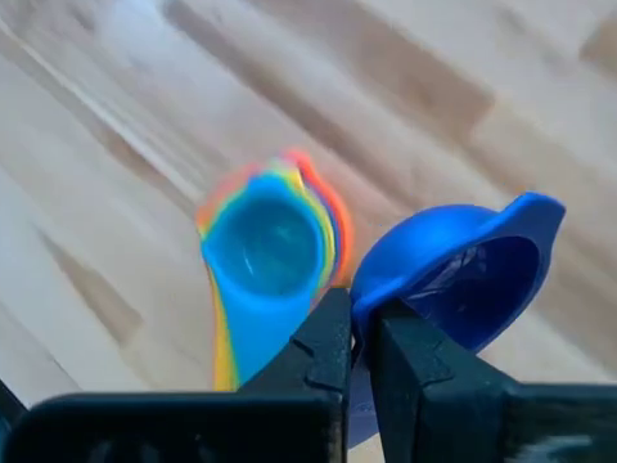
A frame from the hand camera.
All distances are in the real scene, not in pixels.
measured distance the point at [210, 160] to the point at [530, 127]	21.0 centimetres
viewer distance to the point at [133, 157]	31.8 centimetres
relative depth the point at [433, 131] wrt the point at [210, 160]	-4.0 centimetres
